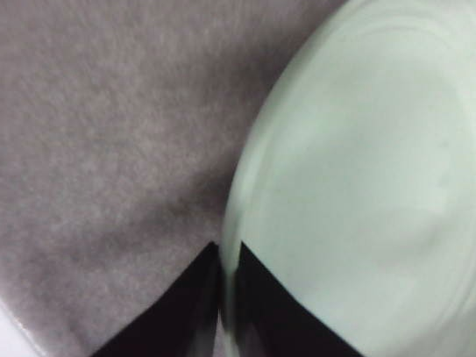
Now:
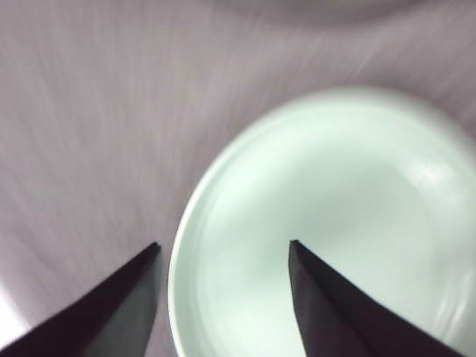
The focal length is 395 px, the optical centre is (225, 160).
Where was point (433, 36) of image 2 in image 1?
out of view
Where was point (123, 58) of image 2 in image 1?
out of view
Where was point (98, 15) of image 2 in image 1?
out of view
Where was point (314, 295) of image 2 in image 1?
on the gripper
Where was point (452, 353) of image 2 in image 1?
on the gripper
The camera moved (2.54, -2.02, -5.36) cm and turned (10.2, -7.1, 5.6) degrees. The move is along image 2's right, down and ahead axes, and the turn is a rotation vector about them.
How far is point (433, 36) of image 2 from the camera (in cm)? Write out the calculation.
Same point in image 1: out of view, so can't triangulate
Depth by eye ≈ 25.1 cm
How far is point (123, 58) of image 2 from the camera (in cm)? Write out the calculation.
Same point in image 1: out of view, so can't triangulate
Depth by eye ≈ 21.9 cm
